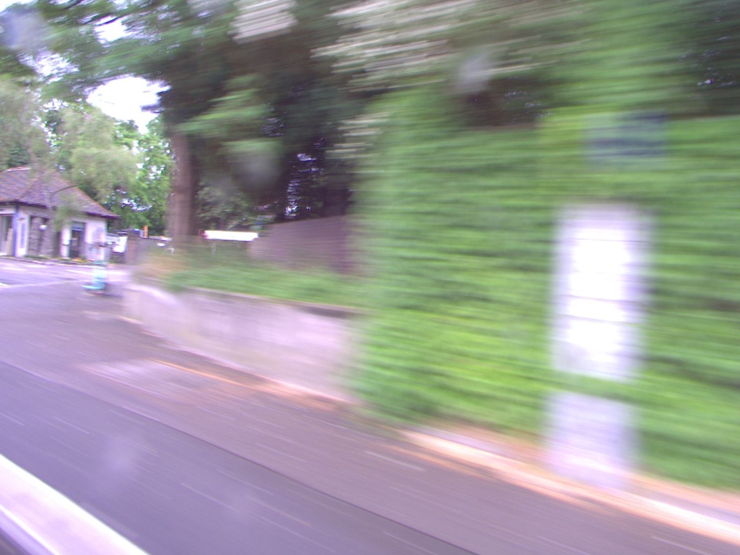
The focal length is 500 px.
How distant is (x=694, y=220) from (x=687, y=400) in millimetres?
1261

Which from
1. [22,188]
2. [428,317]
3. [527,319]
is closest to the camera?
[527,319]

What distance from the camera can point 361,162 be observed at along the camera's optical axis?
23.9 feet

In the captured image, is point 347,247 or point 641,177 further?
point 347,247

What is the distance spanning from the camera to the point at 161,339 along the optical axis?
8006 mm

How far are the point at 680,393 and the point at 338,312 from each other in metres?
3.29

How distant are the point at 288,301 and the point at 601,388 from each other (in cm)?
363

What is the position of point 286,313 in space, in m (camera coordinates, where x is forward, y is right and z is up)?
(5.94, -0.96, -0.40)

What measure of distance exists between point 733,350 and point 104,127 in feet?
107

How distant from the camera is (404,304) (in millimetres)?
4638

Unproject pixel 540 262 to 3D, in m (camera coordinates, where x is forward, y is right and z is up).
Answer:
(4.17, 1.45, 0.12)

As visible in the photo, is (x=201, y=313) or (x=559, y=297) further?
(x=201, y=313)

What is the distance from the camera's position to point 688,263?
11.5ft

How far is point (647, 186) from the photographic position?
3.60m

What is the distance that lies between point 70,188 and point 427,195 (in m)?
31.4

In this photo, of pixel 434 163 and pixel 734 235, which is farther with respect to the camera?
pixel 434 163

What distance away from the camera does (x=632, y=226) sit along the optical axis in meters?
3.73

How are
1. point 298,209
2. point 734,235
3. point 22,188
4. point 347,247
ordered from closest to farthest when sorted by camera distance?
point 734,235
point 347,247
point 298,209
point 22,188

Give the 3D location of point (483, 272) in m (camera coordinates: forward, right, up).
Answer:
(4.50, 1.04, 0.04)

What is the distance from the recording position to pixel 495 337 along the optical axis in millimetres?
4312

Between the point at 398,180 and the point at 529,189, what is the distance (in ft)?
3.96

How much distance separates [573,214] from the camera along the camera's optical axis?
3956 millimetres

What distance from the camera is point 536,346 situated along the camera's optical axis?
4080 millimetres
